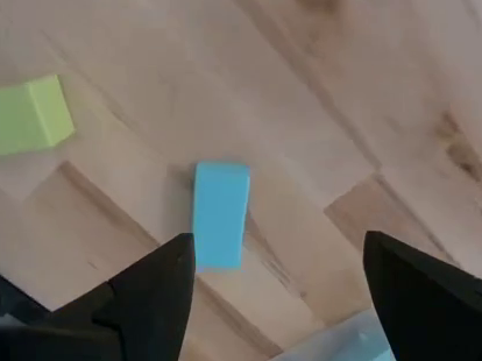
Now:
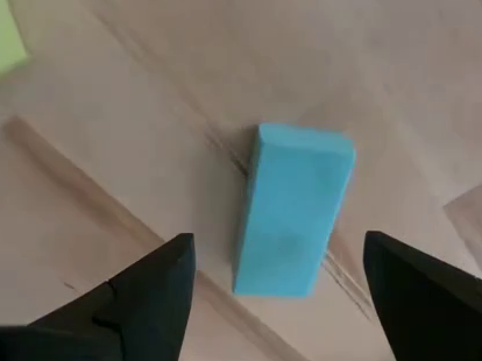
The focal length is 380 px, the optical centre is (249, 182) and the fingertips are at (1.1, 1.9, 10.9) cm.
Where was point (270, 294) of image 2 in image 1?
[211, 265]
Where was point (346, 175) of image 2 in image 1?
[245, 188]
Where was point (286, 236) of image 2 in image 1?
[218, 227]
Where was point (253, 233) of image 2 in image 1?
[197, 225]
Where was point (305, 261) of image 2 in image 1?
[229, 241]
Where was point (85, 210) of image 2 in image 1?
[102, 214]
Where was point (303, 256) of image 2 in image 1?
[227, 237]
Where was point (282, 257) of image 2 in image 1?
[214, 238]
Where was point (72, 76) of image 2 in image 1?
[97, 139]
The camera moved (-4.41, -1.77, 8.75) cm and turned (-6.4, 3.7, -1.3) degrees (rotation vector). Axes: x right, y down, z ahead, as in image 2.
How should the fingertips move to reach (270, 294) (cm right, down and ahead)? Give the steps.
Same point in image 1: (211, 265)
Lens distortion: small
With the camera's turn undone = (211, 265) rotated by (6.4, -3.7, 1.3) degrees = (186, 221)
Shift in x = 186 - 270 = -84 px
Pixels from centre = 186 - 249 = -63 px
Depth = (focal length * move right - pixels from centre * move ahead) / shift = (380 * (-4.41) - (-63) * 8.75) / (-84) = (-1675.8 - (-551.25)) / (-84) = -1124.55 / (-84) = 13.4 cm
Right of the camera = (x - centre x) * depth / focal length = (270 - 249) * 13.4 / 380 = 0.7 cm
Down from the camera = (y - centre y) * depth / focal length = (294 - 182) * 13.4 / 380 = 3.9 cm
Offset = (right, down, depth) - fingertips = (0.7, 3.9, 13.4) - (1.1, 1.9, 10.9) = (-0.4, 2.0, 2.5) cm
Between the fingers? no
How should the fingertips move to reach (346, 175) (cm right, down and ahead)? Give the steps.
Same point in image 1: (245, 188)
Lens distortion: small
With the camera's turn undone = (245, 188) rotated by (6.4, -3.7, 1.3) degrees = (221, 145)
Shift in x = 221 - 346 = -125 px
Pixels from centre = 221 - 249 = -28 px
Depth = (focal length * move right - pixels from centre * move ahead) / shift = (380 * (-4.41) - (-28) * 8.75) / (-125) = (-1675.8 - (-245)) / (-125) = -1430.8 / (-125) = 11.4 cm
Right of the camera = (x - centre x) * depth / focal length = (346 - 249) * 11.4 / 380 = 2.9 cm
Down from the camera = (y - centre y) * depth / focal length = (175 - 182) * 11.4 / 380 = -0.2 cm
Offset = (right, down, depth) - fingertips = (2.9, -0.2, 11.4) - (1.1, 1.9, 10.9) = (1.8, -2.1, 0.5) cm
Between the fingers? maybe
